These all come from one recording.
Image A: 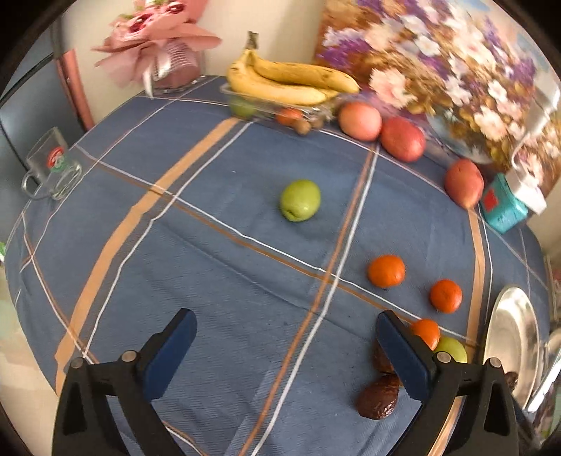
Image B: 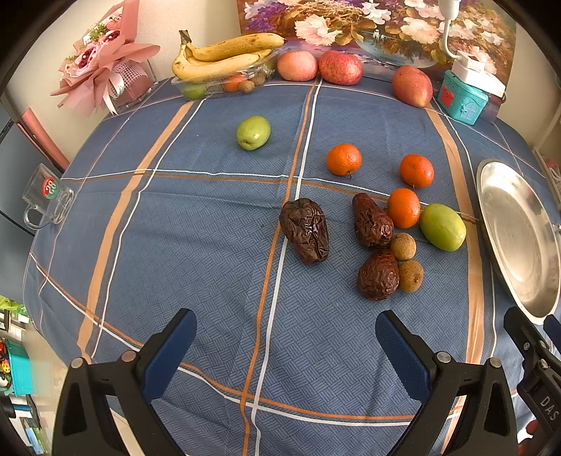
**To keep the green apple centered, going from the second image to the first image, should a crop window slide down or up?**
down

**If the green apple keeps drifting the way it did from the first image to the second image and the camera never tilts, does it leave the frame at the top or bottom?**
top

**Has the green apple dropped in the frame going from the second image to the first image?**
yes

